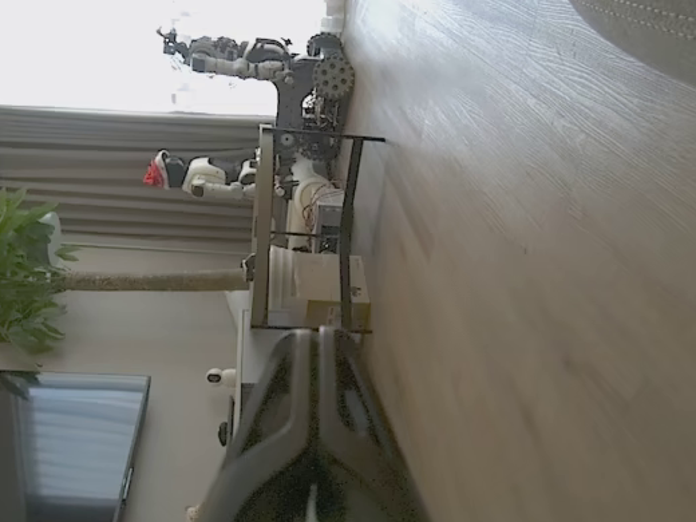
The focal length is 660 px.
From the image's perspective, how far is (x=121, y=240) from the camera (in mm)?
4143

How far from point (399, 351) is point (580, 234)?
4.003 feet

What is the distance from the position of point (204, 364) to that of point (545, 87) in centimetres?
231.2

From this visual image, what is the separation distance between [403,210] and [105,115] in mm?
2443

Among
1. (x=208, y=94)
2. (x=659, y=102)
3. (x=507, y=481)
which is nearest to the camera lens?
(x=659, y=102)

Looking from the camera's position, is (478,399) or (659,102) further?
(478,399)

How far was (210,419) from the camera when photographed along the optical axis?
2795 mm

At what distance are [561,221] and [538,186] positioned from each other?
0.112 m

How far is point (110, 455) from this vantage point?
8.451ft

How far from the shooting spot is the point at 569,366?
1.079 meters

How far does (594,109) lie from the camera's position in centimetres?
101.8

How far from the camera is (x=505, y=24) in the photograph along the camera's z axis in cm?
139.0

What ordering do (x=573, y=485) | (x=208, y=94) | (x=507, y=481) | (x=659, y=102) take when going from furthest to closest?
(x=208, y=94) > (x=507, y=481) > (x=573, y=485) > (x=659, y=102)

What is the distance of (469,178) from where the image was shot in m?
1.589

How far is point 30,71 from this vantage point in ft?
12.856

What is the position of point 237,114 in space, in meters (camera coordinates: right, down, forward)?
(-0.663, -0.871, 3.922)

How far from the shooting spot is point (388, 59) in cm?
252.7

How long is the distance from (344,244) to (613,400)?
5.753 feet

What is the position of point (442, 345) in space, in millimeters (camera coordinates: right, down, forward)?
(241, 222, 1755)

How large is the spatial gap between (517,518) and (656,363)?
0.549m

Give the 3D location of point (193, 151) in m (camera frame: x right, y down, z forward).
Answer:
(-0.933, -0.651, 3.940)

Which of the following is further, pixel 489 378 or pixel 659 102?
pixel 489 378

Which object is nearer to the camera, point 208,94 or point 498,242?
point 498,242
